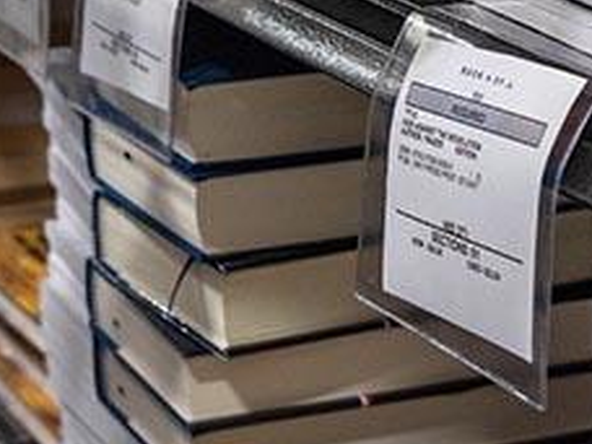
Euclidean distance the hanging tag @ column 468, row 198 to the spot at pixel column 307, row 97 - 0.3 m
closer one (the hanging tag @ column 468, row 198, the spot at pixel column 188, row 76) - The hanging tag @ column 468, row 198
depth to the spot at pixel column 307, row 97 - 1.8 m
